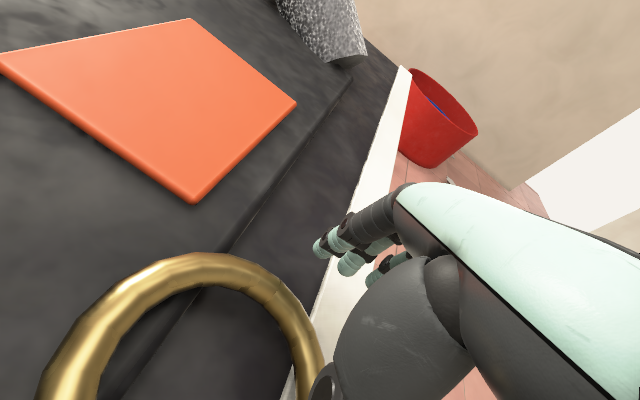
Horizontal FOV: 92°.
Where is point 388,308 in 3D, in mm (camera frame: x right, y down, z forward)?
(16, 26, 74)

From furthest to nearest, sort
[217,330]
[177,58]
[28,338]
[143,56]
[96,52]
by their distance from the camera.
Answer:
1. [177,58]
2. [143,56]
3. [96,52]
4. [217,330]
5. [28,338]

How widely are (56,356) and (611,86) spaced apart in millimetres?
3911

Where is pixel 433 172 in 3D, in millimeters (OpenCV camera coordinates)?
(958, -232, 2629)

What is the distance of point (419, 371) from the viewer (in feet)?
0.228

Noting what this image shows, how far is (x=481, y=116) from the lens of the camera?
3.201 m

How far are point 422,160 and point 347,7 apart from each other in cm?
217.0

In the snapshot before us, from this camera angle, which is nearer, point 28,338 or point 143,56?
point 28,338

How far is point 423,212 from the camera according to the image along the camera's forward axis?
0.094 metres

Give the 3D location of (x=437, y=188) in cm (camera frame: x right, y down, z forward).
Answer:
(3.9, -0.4, 10.3)

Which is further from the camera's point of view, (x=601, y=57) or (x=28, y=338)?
(x=601, y=57)

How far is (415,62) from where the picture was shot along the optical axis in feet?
10.138

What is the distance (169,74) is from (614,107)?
12.775 feet

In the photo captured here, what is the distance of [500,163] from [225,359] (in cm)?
386.3

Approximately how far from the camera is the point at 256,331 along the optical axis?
186mm

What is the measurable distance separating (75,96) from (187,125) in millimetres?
62

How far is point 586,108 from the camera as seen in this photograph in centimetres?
290.5

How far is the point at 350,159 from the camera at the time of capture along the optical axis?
370 mm

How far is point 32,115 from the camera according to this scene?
0.552 ft

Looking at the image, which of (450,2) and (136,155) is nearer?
(136,155)

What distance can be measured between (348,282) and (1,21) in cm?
28.5

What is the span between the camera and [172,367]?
0.500 ft

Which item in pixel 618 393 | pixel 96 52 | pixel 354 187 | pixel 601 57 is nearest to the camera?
pixel 618 393
